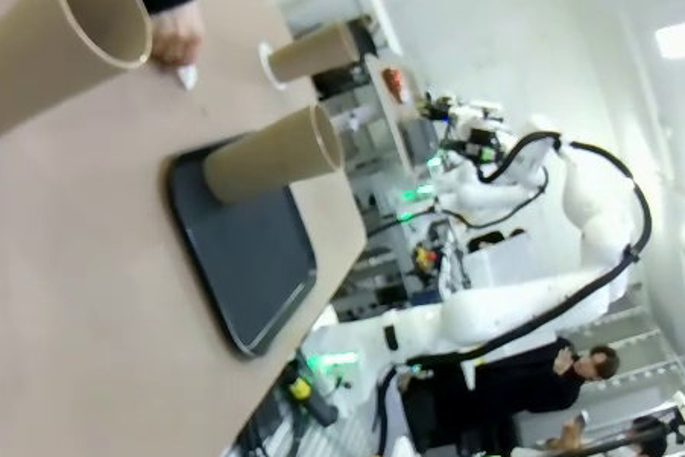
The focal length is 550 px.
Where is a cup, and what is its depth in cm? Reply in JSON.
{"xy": [299, 148], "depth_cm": 61.1}
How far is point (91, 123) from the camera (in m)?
0.507
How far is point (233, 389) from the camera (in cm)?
61.7
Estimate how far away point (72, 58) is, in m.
0.284
